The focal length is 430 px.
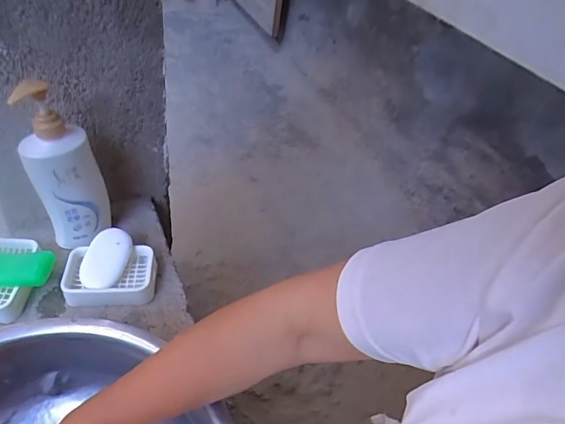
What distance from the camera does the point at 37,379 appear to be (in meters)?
0.433

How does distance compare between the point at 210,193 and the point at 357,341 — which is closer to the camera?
the point at 357,341

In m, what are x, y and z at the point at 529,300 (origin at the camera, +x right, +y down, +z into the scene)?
(0.109, 0.040, 0.198)

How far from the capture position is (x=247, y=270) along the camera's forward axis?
56.28 inches

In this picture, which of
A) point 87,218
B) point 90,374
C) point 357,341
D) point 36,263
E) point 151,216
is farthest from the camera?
point 151,216

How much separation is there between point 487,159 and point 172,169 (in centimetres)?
110.3

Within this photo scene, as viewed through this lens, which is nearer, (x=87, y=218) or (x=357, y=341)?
(x=357, y=341)

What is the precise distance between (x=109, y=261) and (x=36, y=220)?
167mm

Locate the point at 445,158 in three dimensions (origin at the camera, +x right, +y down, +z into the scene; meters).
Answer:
(0.598, -0.195, 1.647)

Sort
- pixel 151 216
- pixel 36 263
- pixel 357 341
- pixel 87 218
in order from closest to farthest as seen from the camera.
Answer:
pixel 357 341
pixel 36 263
pixel 87 218
pixel 151 216

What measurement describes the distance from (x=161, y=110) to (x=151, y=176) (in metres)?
0.113

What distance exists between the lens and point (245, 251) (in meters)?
1.447

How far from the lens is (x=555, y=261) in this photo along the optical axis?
0.195 metres

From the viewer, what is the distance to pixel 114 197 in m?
0.664

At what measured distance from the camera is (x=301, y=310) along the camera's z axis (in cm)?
32.4

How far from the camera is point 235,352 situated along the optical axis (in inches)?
12.51

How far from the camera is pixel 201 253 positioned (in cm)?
141.0

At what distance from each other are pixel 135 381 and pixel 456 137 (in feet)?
4.923

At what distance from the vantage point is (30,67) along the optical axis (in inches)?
19.70

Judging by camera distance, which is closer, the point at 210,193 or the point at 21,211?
the point at 21,211

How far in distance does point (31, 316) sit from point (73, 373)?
0.442 feet

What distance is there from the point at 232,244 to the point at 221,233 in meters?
0.055

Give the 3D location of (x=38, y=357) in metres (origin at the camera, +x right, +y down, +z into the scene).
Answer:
(-0.257, 0.154, 0.421)
